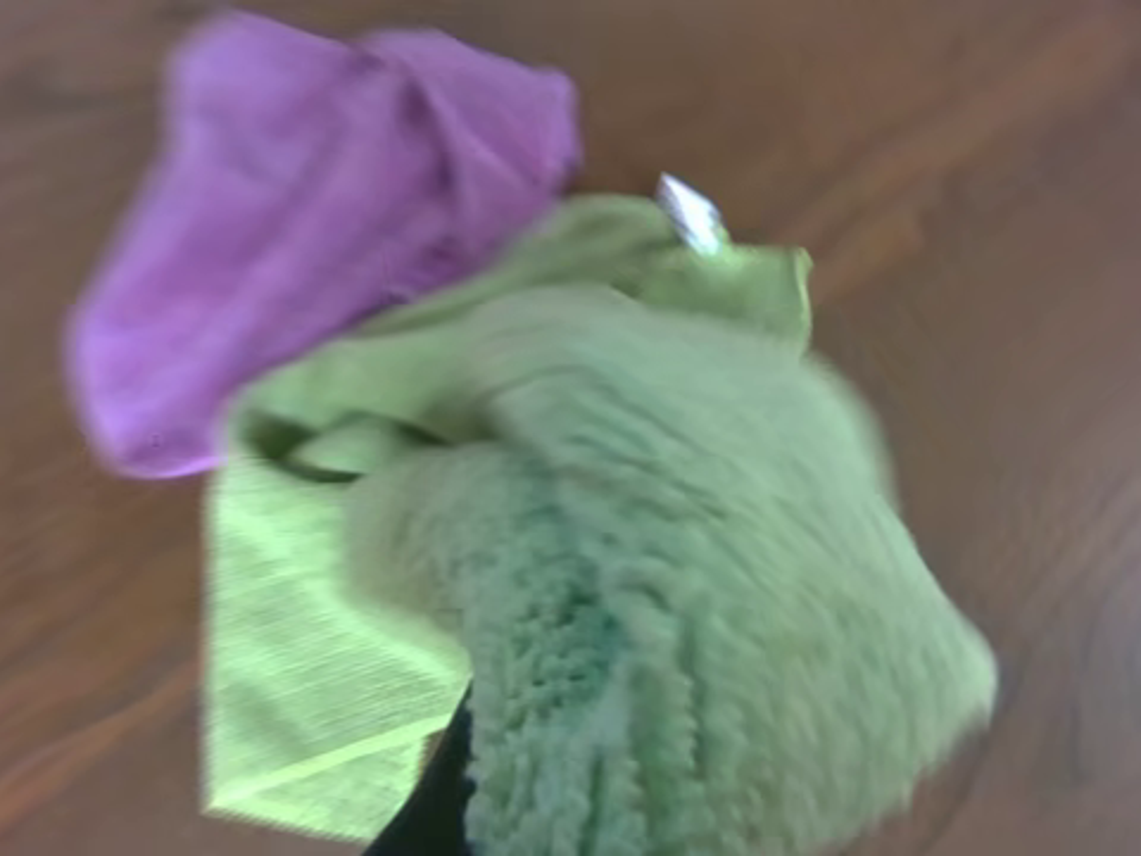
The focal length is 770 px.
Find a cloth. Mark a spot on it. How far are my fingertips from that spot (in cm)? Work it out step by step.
Where the fingertips would meet: pixel (523, 707), depth ≈ 9.5 cm
Cloth: pixel (360, 162), depth ≈ 26.5 cm
Forward = object depth − fingertip depth = 26.5 − 9.5 = 17.0 cm
Right of the fingertips ≈ -5.7 cm
Down from the fingertips ≈ -12.5 cm
Distance = √(forward² + right² + down²) = √(17.0² + (-5.7)² + (-12.5)²) = 21.9 cm
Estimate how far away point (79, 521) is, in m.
0.276
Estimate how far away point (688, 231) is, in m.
0.277
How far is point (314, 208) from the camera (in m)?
0.263
